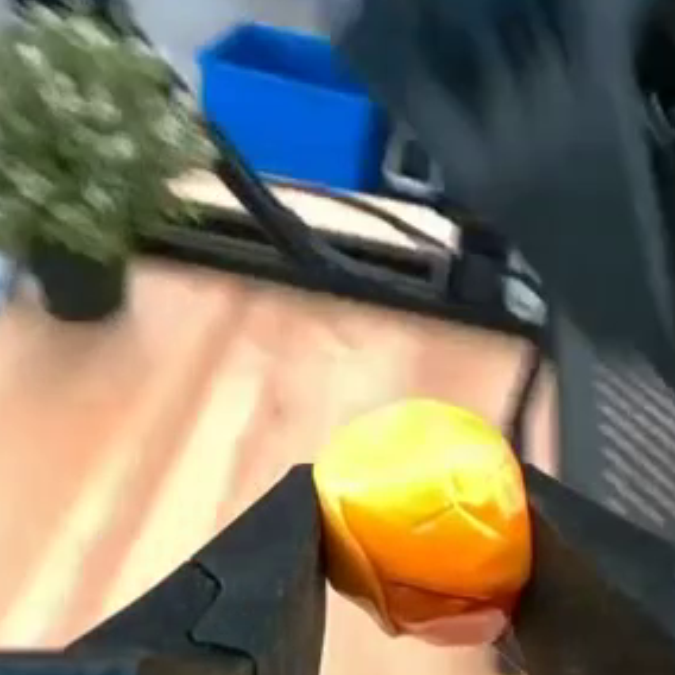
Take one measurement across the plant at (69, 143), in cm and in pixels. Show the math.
True span: about 14.0 cm
Endpoints: (34, 240), (111, 33)
Apparent span = sqrt((111 - 34)^2 + (240 - 33)^2) = 221 px
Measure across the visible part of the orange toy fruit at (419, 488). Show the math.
True span: about 2.9 cm
Endpoints: (408, 403), (440, 643)
Apparent span = sqrt((440 - 408)^2 + (643 - 403)^2) = 242 px
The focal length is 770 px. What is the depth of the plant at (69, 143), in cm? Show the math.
Distance = focal length * true span / apparent span = 770 * 14.0 / 221 = 48.8 cm
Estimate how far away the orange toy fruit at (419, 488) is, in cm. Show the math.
Distance = focal length * true span / apparent span = 770 * 2.9 / 242 = 9.2 cm
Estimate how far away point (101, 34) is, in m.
0.485
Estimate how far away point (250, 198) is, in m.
0.622
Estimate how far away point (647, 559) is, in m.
0.074
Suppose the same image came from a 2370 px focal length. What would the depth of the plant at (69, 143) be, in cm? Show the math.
Distance = focal length * true span / apparent span = 2370 * 14.0 / 221 = 150.1 cm
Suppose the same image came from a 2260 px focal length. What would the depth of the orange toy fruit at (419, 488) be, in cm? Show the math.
Distance = focal length * true span / apparent span = 2260 * 2.9 / 242 = 27.1 cm
